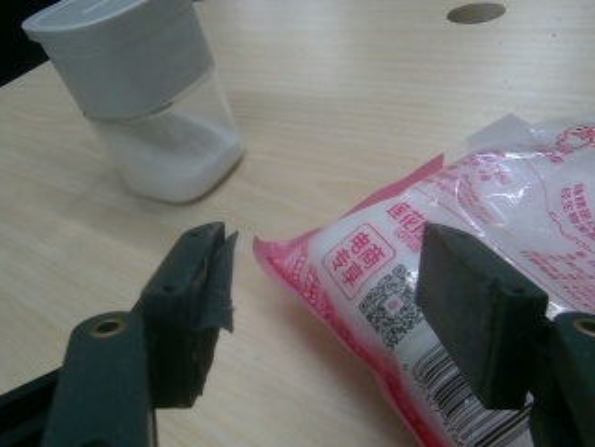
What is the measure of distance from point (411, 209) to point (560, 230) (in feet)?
0.160

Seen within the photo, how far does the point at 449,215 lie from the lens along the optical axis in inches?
5.53

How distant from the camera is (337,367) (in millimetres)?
165

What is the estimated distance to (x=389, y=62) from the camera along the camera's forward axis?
33.8 cm

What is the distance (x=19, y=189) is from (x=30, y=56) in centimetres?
39.2

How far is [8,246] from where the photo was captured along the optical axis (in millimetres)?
275

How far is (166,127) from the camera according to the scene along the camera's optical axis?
8.95 inches

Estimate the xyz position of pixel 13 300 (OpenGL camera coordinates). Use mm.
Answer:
(-169, -46, -235)

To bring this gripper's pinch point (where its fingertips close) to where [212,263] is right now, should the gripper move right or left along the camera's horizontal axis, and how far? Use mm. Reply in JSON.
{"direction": "left", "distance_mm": 24}

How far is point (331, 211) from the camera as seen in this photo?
229 mm

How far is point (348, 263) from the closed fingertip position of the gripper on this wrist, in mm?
40

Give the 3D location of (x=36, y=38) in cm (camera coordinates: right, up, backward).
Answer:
(-13.4, 9.5, -20.2)

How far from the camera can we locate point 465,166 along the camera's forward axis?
16.5cm

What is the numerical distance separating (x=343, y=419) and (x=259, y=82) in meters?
0.300

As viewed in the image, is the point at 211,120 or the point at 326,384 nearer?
the point at 326,384

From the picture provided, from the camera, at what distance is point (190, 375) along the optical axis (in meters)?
0.069

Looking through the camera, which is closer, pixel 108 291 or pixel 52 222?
pixel 108 291

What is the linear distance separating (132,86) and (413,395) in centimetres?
18.8

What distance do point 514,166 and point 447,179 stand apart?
3.1cm

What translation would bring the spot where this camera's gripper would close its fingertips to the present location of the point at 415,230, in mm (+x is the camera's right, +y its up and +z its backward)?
(35, 4, -28)

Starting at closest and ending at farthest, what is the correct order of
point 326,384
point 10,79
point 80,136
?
1. point 326,384
2. point 80,136
3. point 10,79

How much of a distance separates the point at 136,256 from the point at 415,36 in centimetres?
30.1

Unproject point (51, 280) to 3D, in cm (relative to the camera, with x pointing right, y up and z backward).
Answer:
(-15.0, -3.5, -24.0)

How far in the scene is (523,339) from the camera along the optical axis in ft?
0.227

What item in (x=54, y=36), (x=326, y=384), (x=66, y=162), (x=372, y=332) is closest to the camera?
(x=372, y=332)

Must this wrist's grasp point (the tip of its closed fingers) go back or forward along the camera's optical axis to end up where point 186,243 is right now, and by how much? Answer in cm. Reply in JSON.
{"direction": "back", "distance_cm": 2.7}
